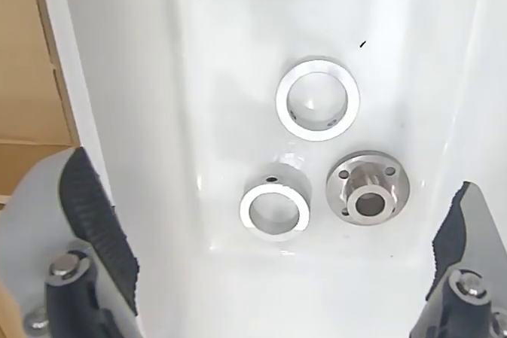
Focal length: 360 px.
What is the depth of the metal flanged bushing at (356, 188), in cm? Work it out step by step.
Physical span ≈ 5.4 cm
Edge pixels: (326, 188), (409, 188)
Span in pixels = 409 - 326 = 83 px
Distance = focal length · physical span / span in pixels = 360 · 5.4 / 83 = 23.4 cm
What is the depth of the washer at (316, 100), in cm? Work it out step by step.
Physical span ≈ 4.9 cm
Edge pixels: (287, 129), (347, 70)
Span in pixels = √((347 - 287)² + (129 - 70)²) = 84 px
Distance = focal length · physical span / span in pixels = 360 · 4.9 / 84 = 21.0 cm
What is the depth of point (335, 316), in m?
0.311
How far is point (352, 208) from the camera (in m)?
0.233
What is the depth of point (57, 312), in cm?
6.9
